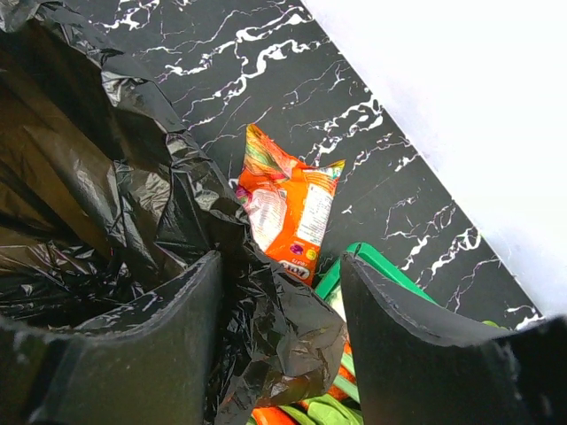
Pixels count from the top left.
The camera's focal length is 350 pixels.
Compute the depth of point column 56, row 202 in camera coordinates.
I'd say 25.8 centimeters.

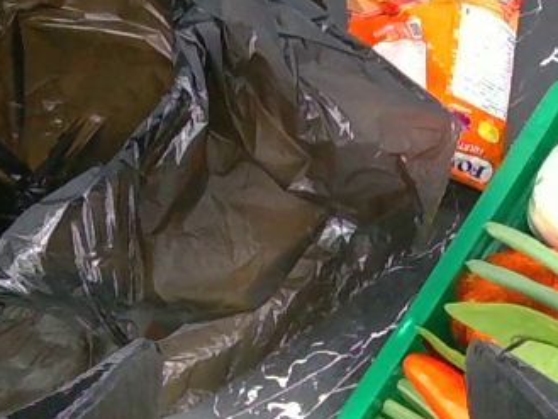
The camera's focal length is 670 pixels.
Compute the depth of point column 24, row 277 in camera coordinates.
I'd say 14.8 centimeters.

